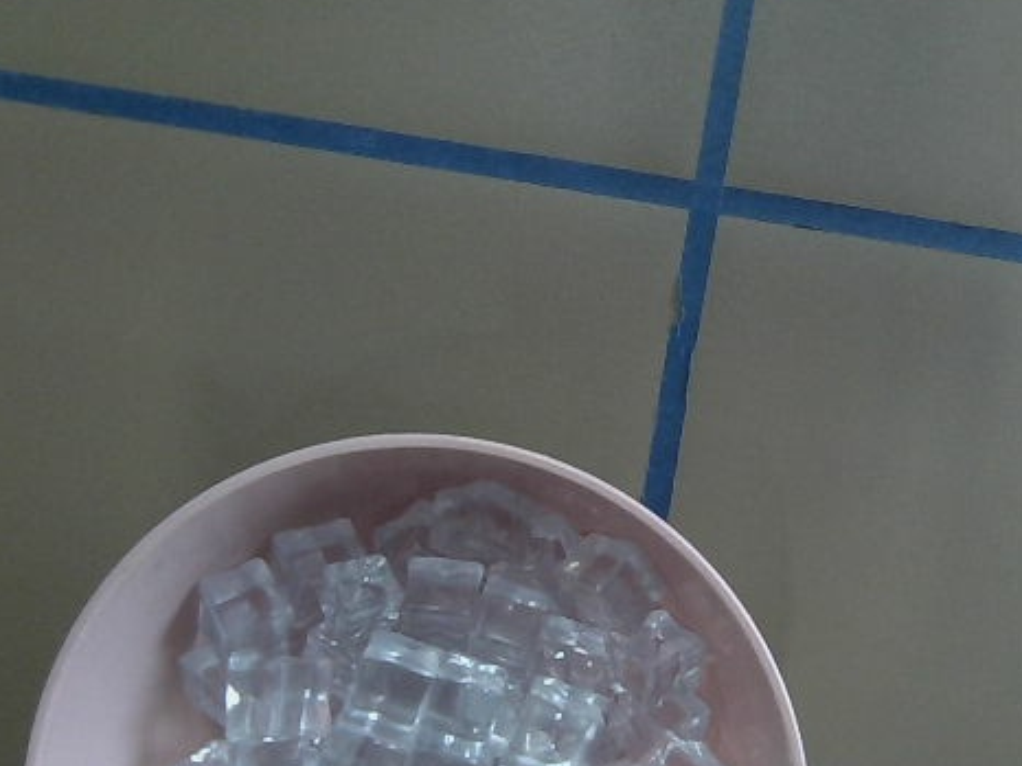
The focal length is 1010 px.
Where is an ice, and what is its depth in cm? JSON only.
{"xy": [246, 615], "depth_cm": 29.7}
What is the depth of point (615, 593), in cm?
30.7
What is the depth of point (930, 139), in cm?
35.3
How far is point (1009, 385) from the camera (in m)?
0.354
